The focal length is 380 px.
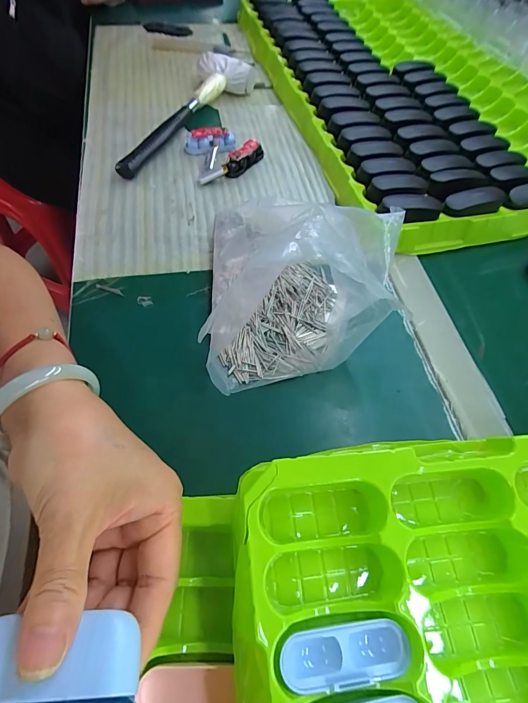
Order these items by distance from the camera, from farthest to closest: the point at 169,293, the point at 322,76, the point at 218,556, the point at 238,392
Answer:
1. the point at 322,76
2. the point at 169,293
3. the point at 238,392
4. the point at 218,556

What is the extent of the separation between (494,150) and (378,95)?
160 millimetres

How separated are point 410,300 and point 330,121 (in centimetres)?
24.6

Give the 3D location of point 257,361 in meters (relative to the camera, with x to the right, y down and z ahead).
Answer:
(-0.006, 0.008, 0.315)

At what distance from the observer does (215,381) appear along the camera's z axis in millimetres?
296

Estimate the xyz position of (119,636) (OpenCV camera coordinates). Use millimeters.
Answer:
(-57, 111, 150)

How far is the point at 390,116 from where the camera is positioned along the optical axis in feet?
1.505

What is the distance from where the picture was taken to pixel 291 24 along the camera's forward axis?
0.561m

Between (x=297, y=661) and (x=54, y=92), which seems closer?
(x=297, y=661)

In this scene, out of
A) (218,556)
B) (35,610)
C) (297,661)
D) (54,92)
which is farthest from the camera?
(54,92)

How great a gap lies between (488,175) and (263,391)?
0.357 meters

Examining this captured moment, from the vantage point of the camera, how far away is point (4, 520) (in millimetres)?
272

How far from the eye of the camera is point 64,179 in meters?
0.724

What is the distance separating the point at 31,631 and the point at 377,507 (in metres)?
0.168

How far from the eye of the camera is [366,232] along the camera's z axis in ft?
1.145

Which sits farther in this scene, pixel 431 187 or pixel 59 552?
pixel 431 187

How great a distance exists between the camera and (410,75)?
51.7cm

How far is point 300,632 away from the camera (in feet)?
0.635

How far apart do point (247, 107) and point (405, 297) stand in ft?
1.137

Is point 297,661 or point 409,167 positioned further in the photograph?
point 409,167

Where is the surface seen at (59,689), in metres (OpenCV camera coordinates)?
(-0.073, 0.120, 0.136)

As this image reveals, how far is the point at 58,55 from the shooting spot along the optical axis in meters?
0.538

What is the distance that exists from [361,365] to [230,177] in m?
0.272
